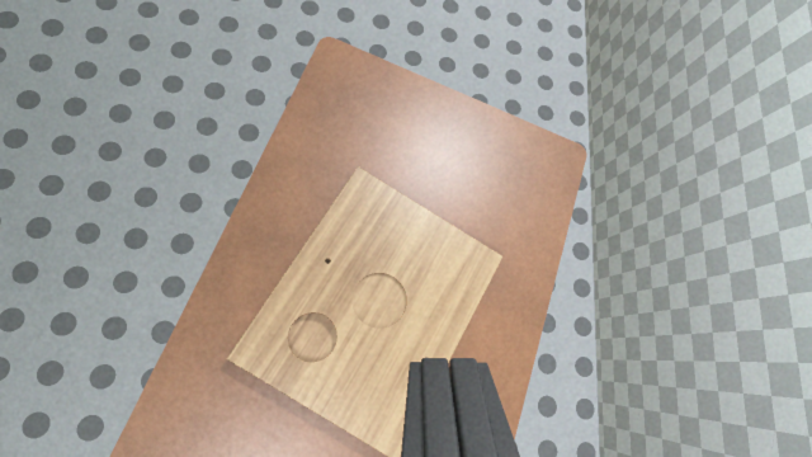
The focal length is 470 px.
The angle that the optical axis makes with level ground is 72°.
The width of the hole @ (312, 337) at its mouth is 41 mm.
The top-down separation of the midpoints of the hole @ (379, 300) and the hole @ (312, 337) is 64 mm.
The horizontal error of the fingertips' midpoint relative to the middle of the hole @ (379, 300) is 60 mm.
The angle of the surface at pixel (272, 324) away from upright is 90°.
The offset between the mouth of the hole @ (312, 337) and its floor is 8 mm.
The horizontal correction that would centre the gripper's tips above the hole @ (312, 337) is 44 mm.
